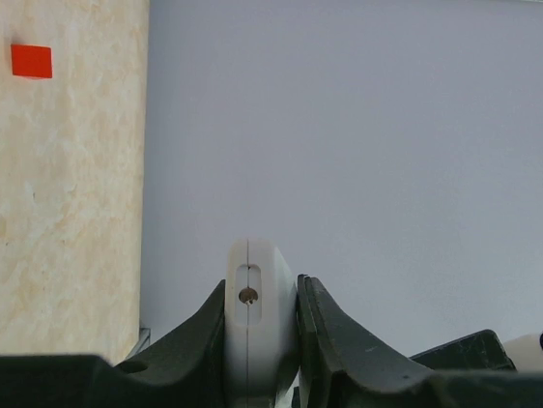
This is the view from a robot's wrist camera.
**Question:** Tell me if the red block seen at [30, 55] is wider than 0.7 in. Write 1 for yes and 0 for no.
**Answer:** 1

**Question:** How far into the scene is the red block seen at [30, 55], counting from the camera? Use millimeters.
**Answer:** 355 mm

